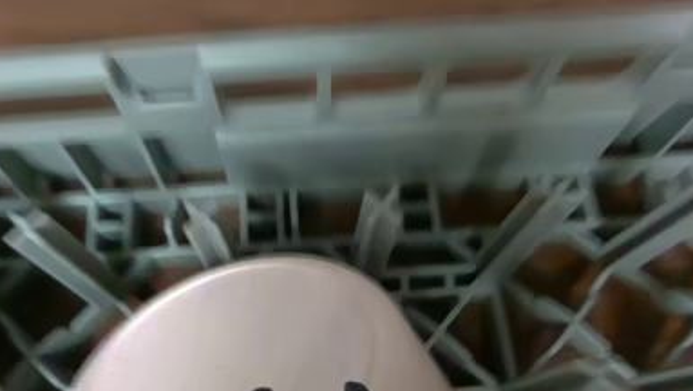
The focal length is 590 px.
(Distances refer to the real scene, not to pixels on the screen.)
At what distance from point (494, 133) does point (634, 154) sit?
78mm

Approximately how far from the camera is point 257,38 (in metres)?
0.183

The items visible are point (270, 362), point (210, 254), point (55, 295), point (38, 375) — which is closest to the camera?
point (270, 362)

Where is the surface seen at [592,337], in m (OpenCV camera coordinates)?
(0.091, 0.053, 0.224)

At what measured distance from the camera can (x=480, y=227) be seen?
0.855 feet

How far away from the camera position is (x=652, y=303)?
0.249m

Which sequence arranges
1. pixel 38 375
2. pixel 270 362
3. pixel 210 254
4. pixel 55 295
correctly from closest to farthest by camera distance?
pixel 270 362
pixel 210 254
pixel 38 375
pixel 55 295

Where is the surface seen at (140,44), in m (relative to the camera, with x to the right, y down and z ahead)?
(-0.067, -0.049, 0.186)

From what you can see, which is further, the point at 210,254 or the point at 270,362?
the point at 210,254

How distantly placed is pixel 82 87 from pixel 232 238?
88 mm

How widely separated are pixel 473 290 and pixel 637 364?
0.231ft

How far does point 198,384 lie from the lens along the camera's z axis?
0.148 meters

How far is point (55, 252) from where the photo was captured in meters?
0.174

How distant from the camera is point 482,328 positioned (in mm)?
242

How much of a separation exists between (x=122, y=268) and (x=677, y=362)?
22.5 centimetres

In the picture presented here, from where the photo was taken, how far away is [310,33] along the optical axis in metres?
0.185

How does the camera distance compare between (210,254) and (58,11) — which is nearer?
(210,254)

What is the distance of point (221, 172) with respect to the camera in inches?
9.90

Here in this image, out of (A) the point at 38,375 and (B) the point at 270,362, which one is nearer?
(B) the point at 270,362

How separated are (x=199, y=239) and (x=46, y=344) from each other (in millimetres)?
98

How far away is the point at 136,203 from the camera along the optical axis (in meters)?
0.251

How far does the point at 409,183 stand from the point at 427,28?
3.50 inches

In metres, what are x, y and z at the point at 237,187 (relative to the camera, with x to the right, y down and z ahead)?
(-0.047, -0.003, 0.251)
